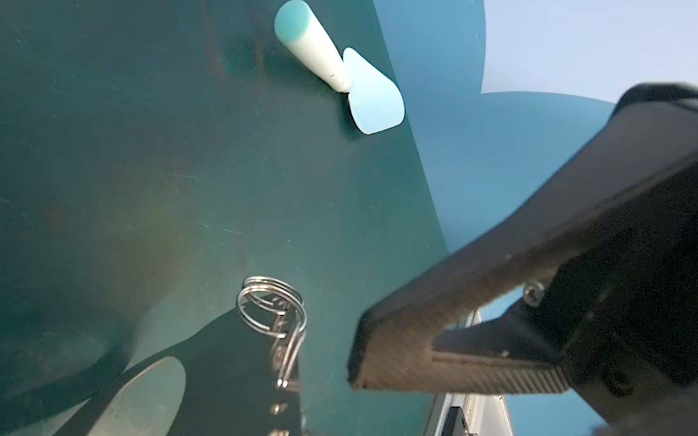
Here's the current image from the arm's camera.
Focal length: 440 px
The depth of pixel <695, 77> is 0.51 m.
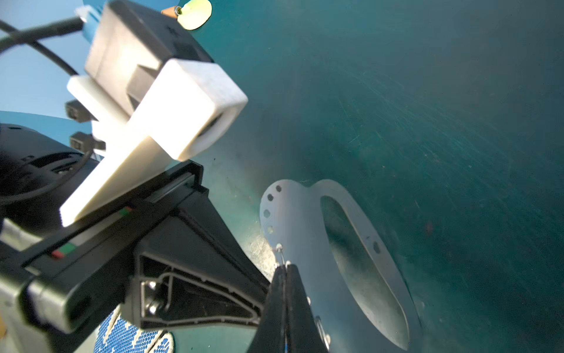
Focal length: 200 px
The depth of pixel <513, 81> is 0.15 m.
